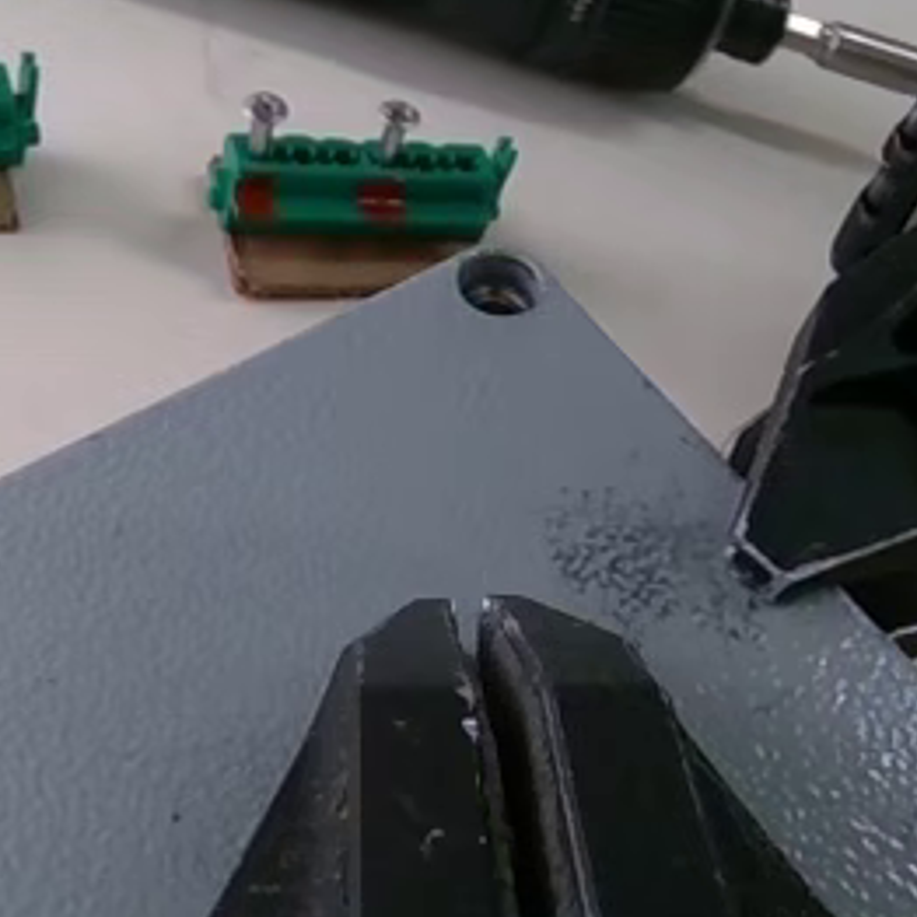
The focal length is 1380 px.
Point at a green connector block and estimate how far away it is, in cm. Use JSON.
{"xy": [330, 190], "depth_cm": 21.6}
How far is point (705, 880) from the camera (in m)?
0.07
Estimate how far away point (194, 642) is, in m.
0.11
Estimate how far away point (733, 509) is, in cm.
12.2
